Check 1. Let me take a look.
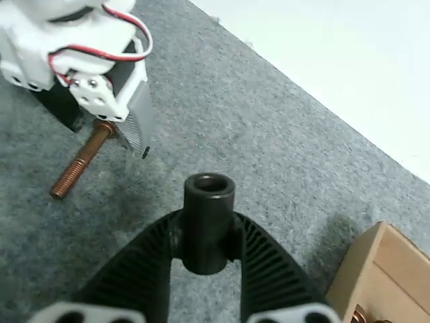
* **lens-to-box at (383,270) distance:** 274 millimeters
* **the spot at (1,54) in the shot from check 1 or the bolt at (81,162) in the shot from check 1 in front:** the spot at (1,54) in the shot from check 1
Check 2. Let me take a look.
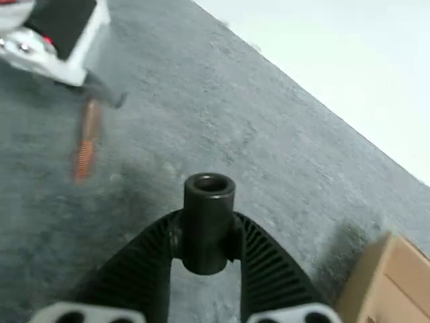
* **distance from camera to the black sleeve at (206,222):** 111 millimeters
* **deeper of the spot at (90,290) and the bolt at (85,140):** the bolt at (85,140)
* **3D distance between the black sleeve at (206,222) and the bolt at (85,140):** 125 millimeters
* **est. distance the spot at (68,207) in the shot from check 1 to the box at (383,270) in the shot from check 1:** 265 millimeters
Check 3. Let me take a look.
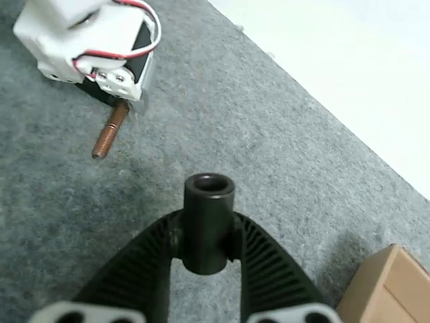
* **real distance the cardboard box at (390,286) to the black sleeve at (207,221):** 236 millimeters
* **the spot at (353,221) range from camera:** 314 millimeters
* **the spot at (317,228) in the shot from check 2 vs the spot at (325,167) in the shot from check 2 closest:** the spot at (317,228) in the shot from check 2
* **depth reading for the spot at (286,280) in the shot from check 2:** 87 millimeters
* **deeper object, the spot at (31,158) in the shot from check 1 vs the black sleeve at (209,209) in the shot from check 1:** the spot at (31,158) in the shot from check 1
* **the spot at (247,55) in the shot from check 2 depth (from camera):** 431 millimeters
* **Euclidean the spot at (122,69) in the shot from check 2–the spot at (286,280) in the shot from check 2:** 265 millimeters
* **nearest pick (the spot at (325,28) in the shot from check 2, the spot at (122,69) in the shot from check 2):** the spot at (122,69) in the shot from check 2
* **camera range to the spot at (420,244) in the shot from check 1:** 331 millimeters
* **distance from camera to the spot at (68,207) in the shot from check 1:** 191 millimeters
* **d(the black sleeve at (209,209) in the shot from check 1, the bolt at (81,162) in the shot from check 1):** 133 millimeters
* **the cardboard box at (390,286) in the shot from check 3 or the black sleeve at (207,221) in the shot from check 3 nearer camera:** the black sleeve
